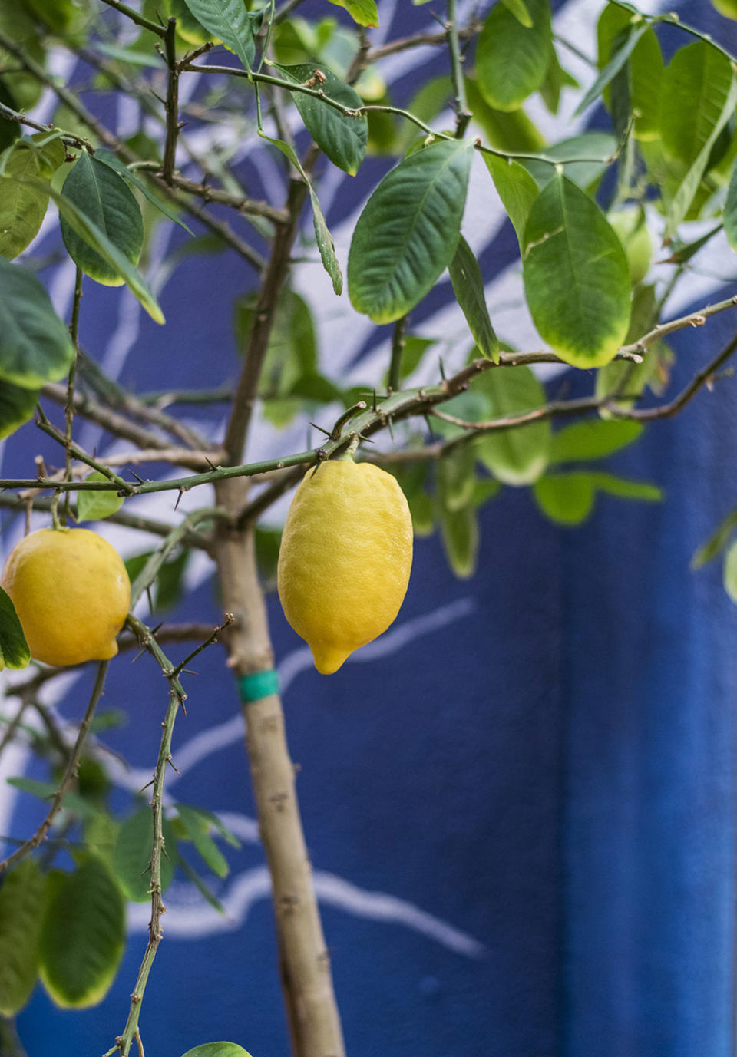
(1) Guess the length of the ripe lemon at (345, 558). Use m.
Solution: 0.098 m
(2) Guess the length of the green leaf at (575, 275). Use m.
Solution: 0.092 m
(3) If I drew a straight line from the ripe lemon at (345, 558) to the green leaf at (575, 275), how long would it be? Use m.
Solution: 0.175 m
